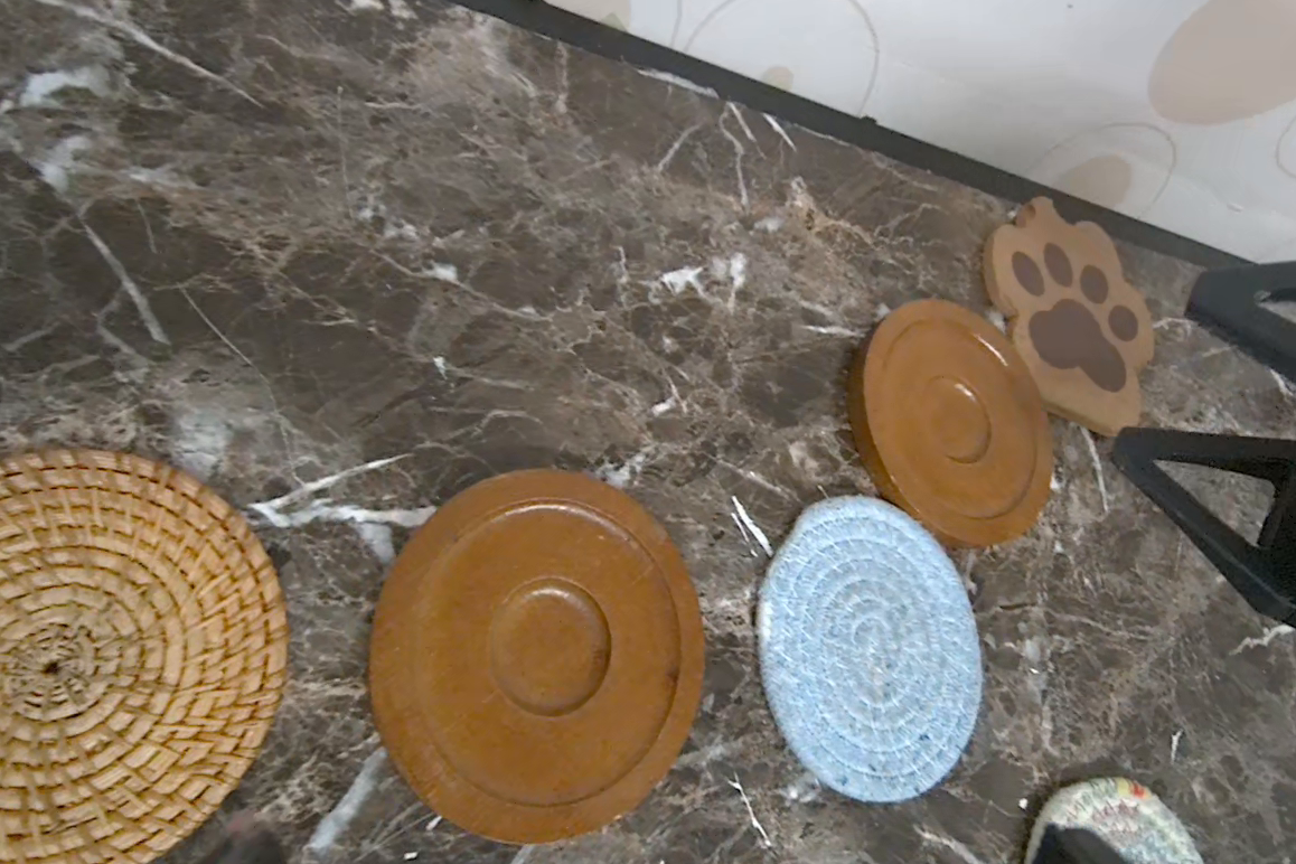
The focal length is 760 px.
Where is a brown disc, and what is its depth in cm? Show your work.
Position in the image: (533, 676)
Edges: (369, 656), (703, 656)
Size in the image = 703 - 369 = 334 px
True size ≈ 10.8 cm
Distance from the camera = focal length × true size / size in the image = 760 × 10.8 / 334 = 24.6 cm
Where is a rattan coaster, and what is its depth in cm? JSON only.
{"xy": [26, 694], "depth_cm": 19.3}
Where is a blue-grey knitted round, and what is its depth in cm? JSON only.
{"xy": [869, 629], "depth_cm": 29.7}
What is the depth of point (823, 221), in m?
0.358
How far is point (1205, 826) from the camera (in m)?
0.347
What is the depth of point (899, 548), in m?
0.315
